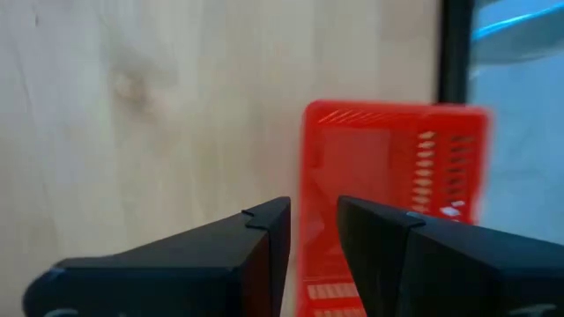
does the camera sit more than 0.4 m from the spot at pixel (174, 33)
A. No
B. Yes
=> A. No
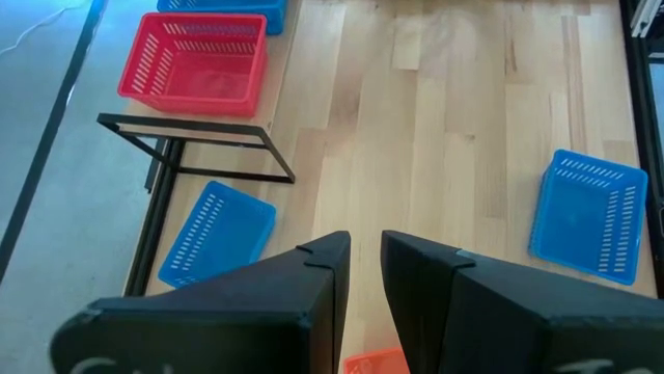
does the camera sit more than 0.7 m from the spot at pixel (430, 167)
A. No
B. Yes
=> A. No
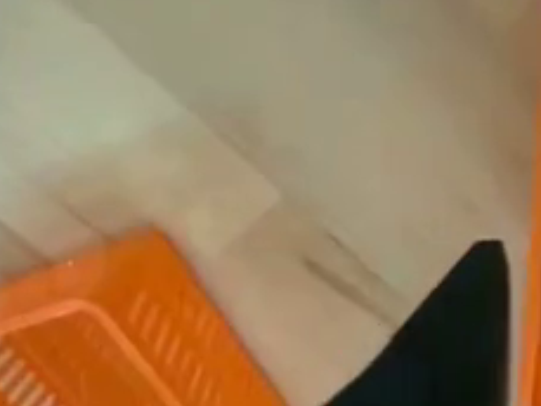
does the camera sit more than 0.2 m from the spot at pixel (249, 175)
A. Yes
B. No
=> A. Yes
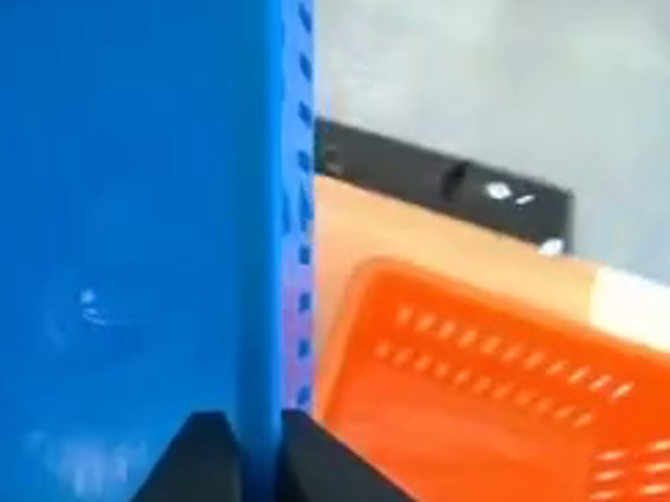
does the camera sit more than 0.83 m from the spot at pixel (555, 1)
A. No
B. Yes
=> B. Yes
